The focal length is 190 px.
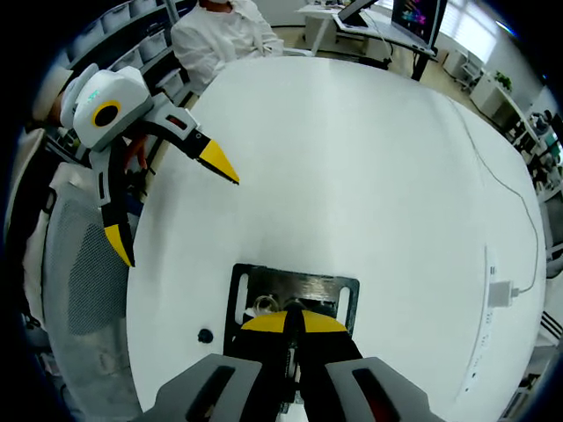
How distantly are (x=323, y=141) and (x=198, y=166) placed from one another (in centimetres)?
18.3

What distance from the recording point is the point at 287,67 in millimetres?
316

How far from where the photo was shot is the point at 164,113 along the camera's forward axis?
123 millimetres

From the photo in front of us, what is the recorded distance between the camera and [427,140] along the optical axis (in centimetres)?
24.3

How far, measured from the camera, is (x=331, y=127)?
0.249m

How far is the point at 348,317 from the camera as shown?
171 mm

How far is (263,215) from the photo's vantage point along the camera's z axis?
213 millimetres

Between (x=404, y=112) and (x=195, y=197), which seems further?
(x=404, y=112)

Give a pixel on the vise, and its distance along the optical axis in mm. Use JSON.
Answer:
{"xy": [265, 283], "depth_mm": 149}

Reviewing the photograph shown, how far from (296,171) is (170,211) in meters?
0.181

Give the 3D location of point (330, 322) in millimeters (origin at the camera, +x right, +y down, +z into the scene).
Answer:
(21, 52, 88)

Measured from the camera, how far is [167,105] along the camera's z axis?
123mm

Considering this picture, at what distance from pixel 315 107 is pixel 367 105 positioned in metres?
0.099

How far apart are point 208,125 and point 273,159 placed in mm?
147

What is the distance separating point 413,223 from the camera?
202 mm

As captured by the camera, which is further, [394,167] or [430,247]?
[394,167]

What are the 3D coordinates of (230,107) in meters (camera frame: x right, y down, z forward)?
(-0.108, -0.209, 0.275)

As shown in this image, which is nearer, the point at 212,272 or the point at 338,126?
the point at 212,272
